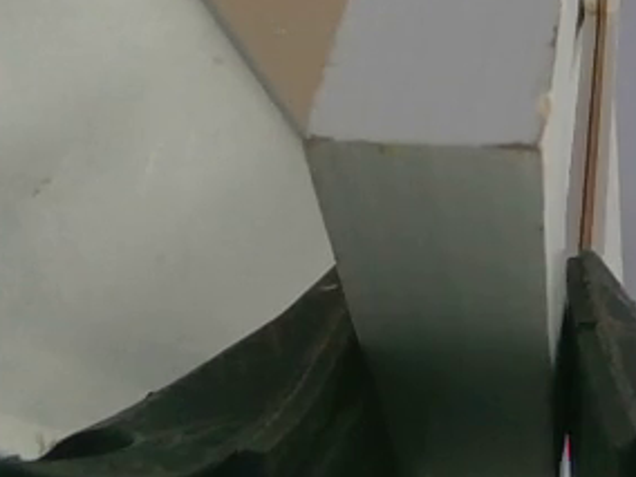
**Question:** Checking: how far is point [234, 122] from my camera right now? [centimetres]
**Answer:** 29.2

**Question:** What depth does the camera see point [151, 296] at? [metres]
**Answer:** 0.272

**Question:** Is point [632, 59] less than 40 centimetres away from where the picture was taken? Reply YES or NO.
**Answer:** NO

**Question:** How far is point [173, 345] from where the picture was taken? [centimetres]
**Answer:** 28.4

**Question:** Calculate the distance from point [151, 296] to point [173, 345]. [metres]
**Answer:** 0.019

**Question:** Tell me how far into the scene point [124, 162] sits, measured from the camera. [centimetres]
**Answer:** 25.6

